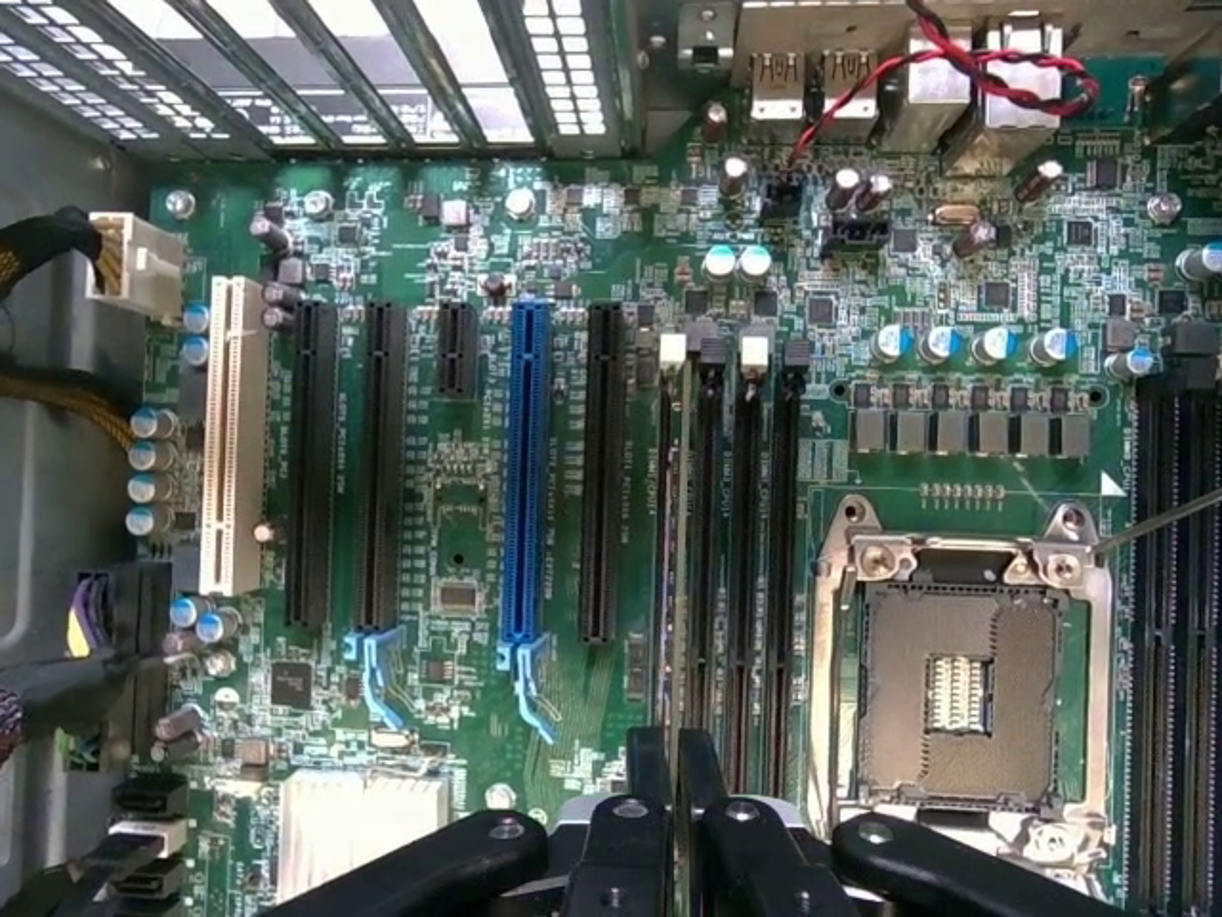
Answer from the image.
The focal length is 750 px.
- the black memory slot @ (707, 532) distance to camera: 20.2 cm
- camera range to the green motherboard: 20.0 cm
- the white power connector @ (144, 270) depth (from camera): 19.7 cm
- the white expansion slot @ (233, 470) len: 8.5 cm
